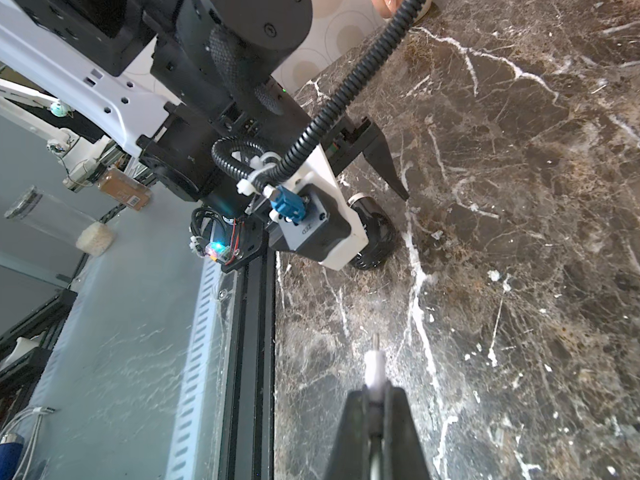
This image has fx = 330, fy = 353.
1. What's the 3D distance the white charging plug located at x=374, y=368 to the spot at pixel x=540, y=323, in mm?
163 mm
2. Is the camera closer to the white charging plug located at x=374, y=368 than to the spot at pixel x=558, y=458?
yes
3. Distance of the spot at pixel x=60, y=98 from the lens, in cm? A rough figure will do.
37 cm
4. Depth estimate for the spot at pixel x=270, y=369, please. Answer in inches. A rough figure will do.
13 in
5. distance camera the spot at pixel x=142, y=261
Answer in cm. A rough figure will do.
64 cm
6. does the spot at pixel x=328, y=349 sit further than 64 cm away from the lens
no
